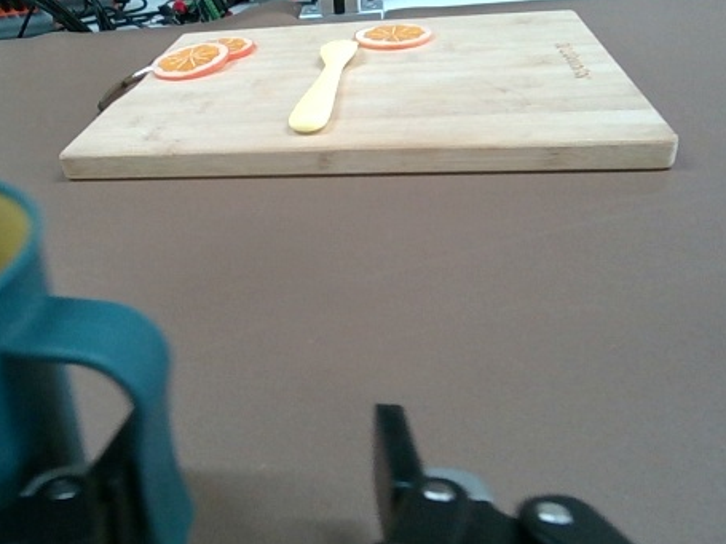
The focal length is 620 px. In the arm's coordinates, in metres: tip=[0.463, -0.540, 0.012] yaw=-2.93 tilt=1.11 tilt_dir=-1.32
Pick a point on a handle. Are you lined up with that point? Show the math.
Handle: at (107, 337)
Spot straight below the gripper: (277, 503)
Gap right in the picture ≈ -0.021 m
Gap up in the picture ≈ -0.018 m (as if seen from straight overhead; perspective puts the point's pixel above the landing spot)
Picture right, in the arm's axes = (cos(yaw), sin(yaw)) = (cos(-2.93), sin(-2.93)) = (-0.978, -0.210)
Picture up, in the arm's axes = (-sin(yaw), cos(yaw)) = (0.210, -0.978)
Move = gap right × picture right + gap up × picture up = -0.021 × (-0.978, -0.210) + (-0.018) × (0.210, -0.978) = (0.017, 0.022) m
New position = tip + move = (0.463, -0.540) + (0.017, 0.022) = (0.480, -0.518) m
Length of the move = √(0.017² + 0.022²) = 0.028 m
Lined up (within 0.02 m)? 0.028 ≥ 0.02, so no
